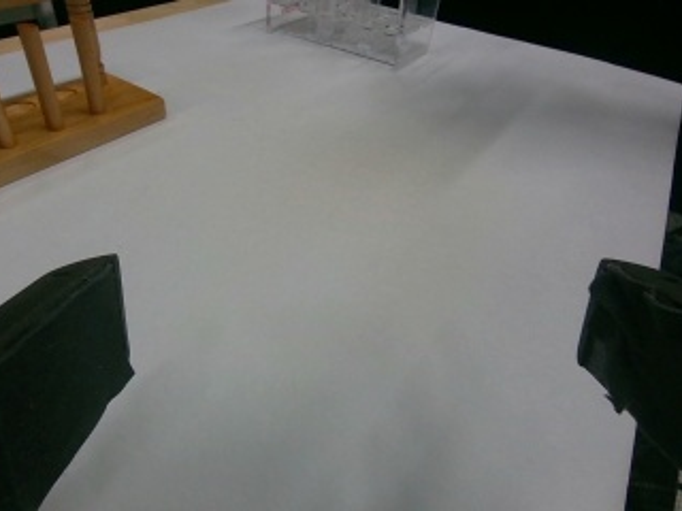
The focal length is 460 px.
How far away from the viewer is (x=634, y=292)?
79mm

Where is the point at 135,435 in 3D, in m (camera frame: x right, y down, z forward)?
(-0.070, 0.061, 0.151)

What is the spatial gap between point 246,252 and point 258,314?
4.0cm

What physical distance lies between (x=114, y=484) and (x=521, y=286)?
193mm

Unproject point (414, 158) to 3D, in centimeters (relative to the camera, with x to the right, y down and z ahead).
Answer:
(4.9, -6.6, 31.9)

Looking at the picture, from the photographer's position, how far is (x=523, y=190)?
30.5 cm

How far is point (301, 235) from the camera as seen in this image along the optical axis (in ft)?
0.80

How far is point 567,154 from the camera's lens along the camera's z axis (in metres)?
0.35

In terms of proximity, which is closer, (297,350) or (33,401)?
(33,401)

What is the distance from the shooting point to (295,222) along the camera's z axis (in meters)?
0.25

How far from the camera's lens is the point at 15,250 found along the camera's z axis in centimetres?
20.7

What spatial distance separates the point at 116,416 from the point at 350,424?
82 millimetres

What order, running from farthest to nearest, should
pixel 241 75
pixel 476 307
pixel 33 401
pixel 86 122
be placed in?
pixel 241 75, pixel 86 122, pixel 476 307, pixel 33 401

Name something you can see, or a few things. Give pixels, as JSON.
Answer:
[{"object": "clear rack", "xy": [352, 22]}]

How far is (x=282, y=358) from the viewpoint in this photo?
7.21 inches

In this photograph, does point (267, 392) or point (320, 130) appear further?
point (320, 130)

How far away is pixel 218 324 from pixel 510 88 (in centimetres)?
37.4

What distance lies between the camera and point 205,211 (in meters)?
0.25
